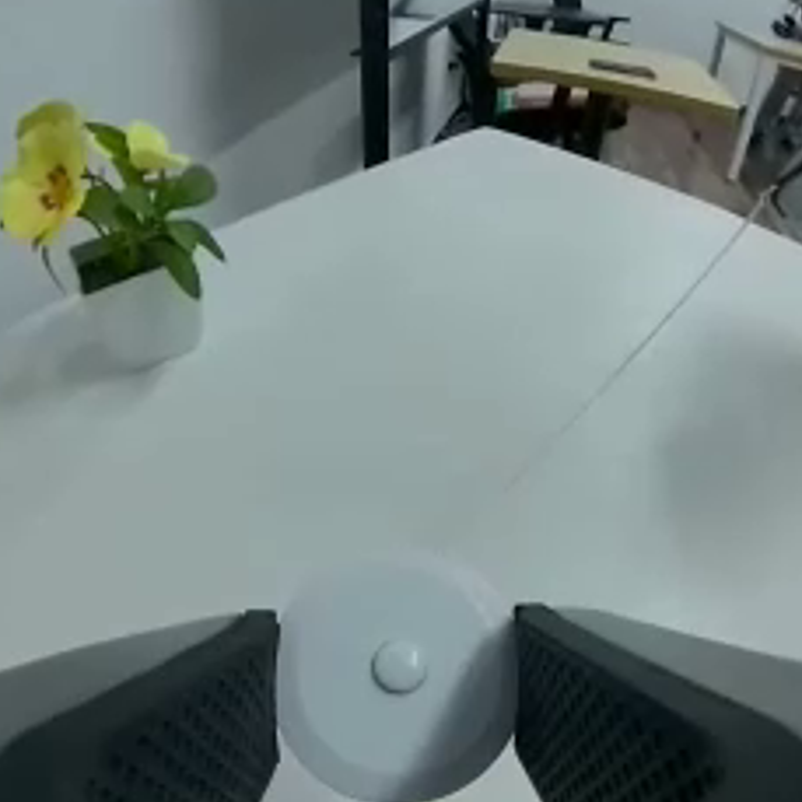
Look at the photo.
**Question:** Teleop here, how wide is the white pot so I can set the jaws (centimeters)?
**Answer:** The white pot: about 6.2 cm.

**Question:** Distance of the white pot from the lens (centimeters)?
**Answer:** It's roughly 28.9 cm from the lens.

